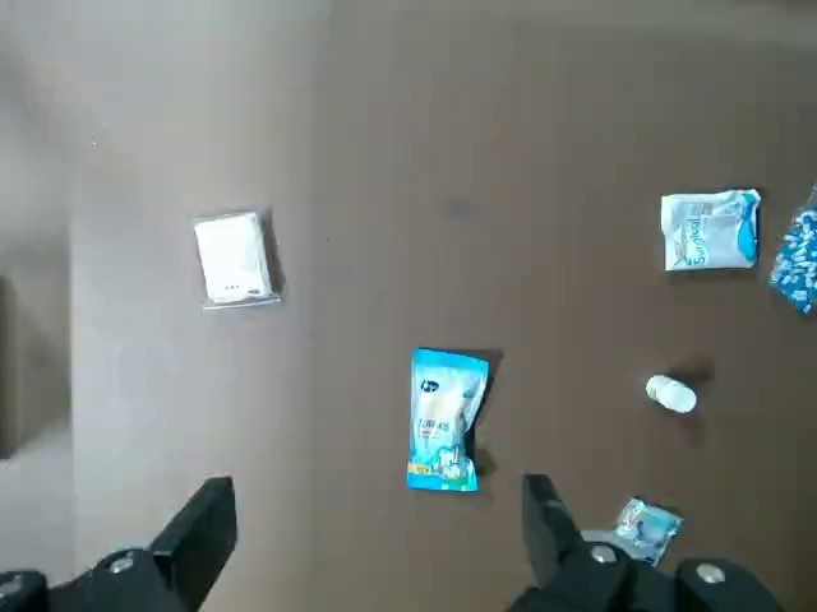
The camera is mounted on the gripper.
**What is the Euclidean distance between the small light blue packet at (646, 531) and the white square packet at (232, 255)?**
Approximately 61.7 cm.

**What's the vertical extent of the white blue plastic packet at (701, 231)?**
Approximately 2.0 cm.

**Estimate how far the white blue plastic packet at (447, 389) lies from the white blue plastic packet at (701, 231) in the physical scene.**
Approximately 35.4 cm.

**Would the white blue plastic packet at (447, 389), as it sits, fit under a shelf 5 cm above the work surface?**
Yes.

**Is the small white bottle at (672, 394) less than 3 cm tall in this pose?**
No.

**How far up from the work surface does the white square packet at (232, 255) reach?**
Approximately 2.4 cm.

